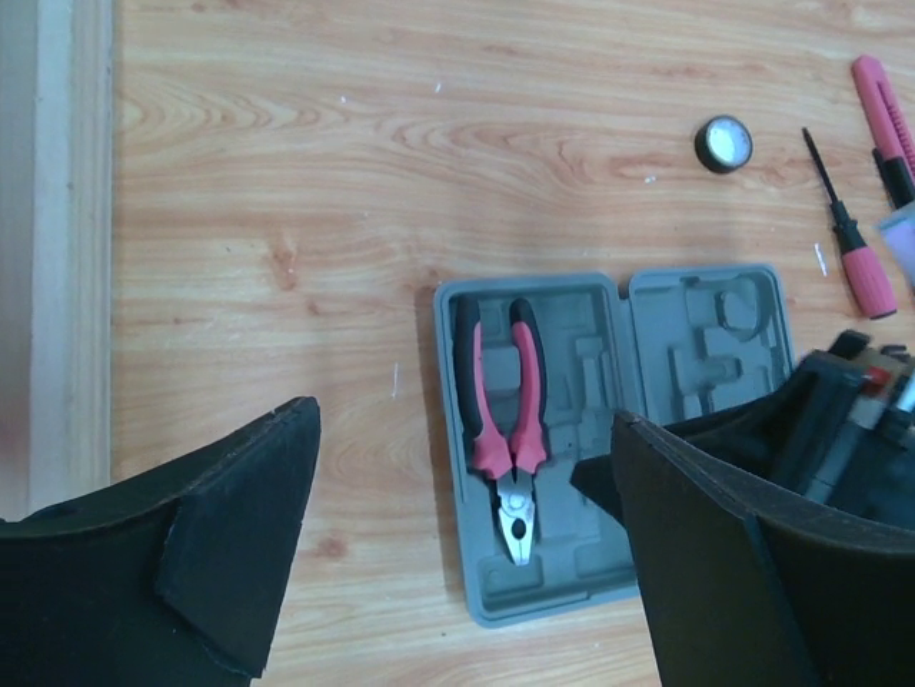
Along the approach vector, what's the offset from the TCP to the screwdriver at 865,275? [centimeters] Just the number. 24.0
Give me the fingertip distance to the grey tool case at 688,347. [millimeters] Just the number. 287
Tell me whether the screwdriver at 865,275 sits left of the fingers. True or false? false
